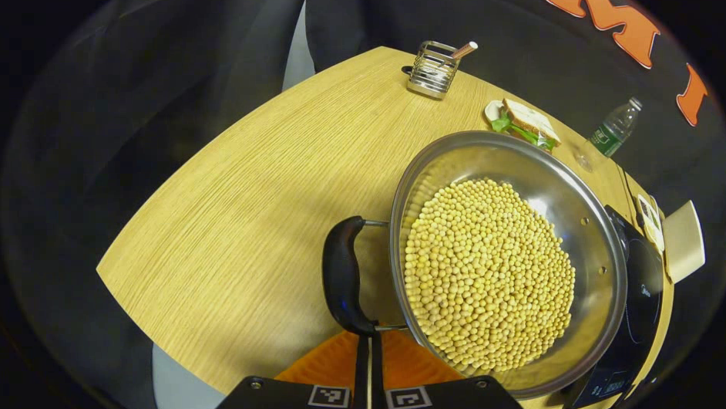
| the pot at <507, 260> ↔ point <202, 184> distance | 0.336 metres. |
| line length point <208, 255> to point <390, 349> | 0.181 metres. |
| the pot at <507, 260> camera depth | 0.215 metres. |
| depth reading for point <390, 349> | 0.102 metres. |
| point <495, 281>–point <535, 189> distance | 0.139 metres. |
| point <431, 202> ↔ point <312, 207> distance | 0.116 metres. |
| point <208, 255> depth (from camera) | 0.190 metres. |
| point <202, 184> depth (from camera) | 0.229 metres. |
